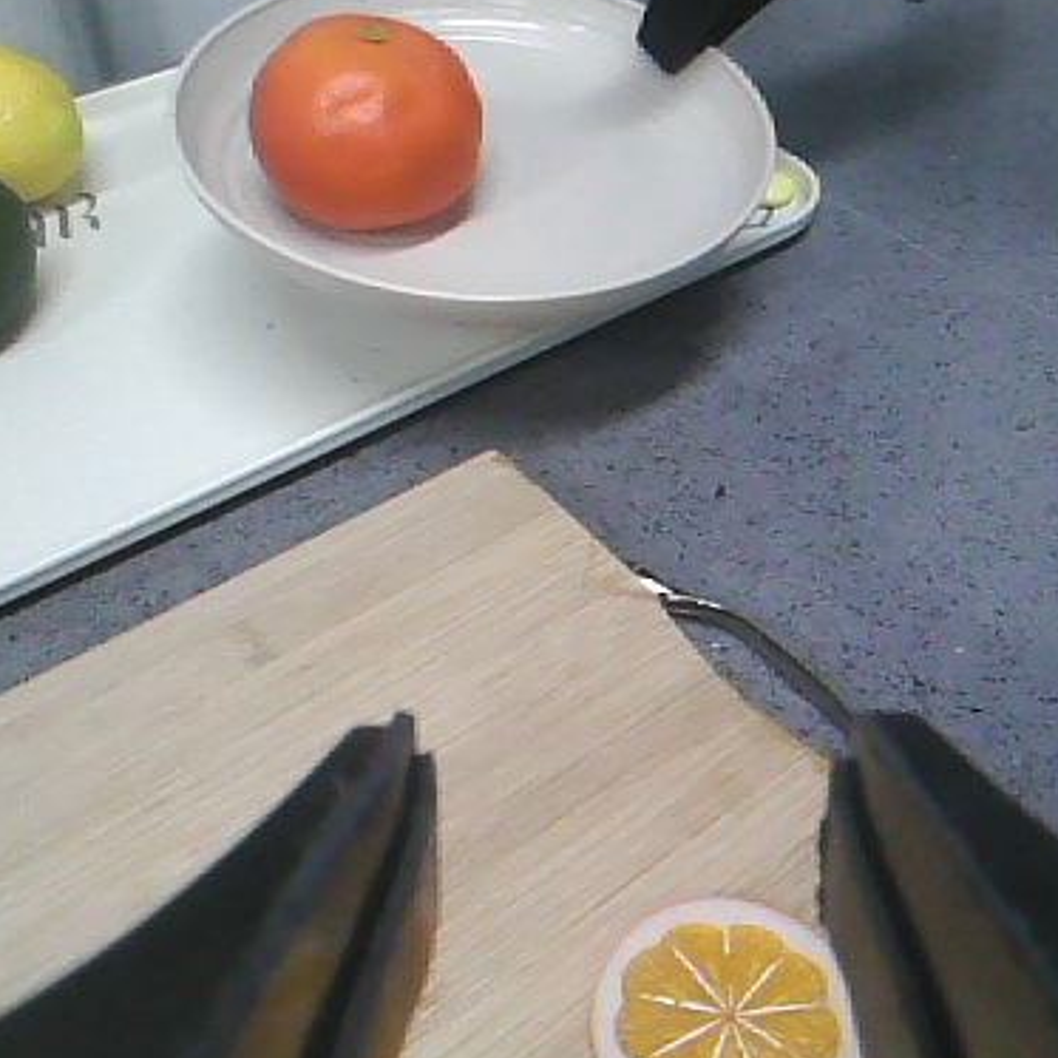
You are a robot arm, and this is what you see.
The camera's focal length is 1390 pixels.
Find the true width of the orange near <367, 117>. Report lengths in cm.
7 centimeters.
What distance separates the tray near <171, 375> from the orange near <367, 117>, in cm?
12 centimeters.
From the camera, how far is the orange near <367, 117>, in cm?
43 centimeters.
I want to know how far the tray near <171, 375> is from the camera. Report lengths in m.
0.48 meters.
